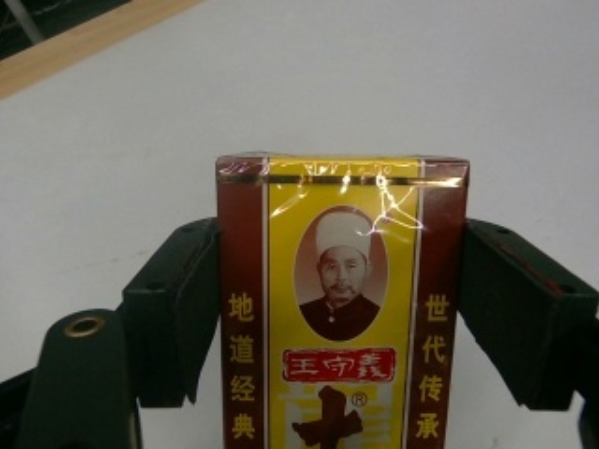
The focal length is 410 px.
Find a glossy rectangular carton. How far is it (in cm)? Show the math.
Location: (341, 225)
Edge pixels: (221, 301), (455, 301)
Size in the image = 455 − 221 = 234 px
Physical size ≈ 5.4 cm
Depth = focal length × physical size ÷ size in the image = 410 × 5.4 ÷ 234 = 9.5 cm
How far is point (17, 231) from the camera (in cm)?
21.7
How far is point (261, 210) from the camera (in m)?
0.090
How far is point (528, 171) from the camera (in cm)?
21.2
